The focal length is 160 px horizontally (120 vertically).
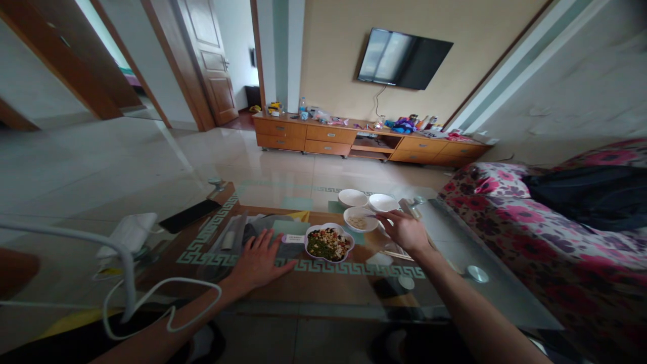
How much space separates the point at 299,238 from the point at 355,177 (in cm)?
158.4

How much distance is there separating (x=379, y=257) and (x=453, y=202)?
937 mm

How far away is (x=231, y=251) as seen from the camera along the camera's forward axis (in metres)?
0.719

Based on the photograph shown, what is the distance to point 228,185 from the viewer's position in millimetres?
800

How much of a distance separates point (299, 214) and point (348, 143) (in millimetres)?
1248

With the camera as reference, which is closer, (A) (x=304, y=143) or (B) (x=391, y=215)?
(B) (x=391, y=215)

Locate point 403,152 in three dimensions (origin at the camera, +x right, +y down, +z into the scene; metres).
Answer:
(0.971, -0.469, 1.847)

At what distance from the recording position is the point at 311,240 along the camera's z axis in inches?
18.37

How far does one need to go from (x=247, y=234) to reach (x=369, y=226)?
51.2 cm

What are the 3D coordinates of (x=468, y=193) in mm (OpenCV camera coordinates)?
(1014, 96, 1082)

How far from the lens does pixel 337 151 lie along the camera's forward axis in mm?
1818

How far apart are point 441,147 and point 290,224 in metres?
2.134

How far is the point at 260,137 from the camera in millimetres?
1701

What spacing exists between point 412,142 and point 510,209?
1.179m

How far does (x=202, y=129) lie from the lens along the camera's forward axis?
2.208 metres

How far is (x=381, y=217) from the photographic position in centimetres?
43.2

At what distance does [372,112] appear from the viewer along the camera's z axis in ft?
6.369

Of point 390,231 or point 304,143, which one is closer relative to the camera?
point 390,231

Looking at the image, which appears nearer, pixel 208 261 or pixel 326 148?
pixel 208 261

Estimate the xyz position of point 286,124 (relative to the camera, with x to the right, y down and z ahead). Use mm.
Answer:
(-342, -781, 1590)

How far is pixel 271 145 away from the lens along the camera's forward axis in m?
1.776
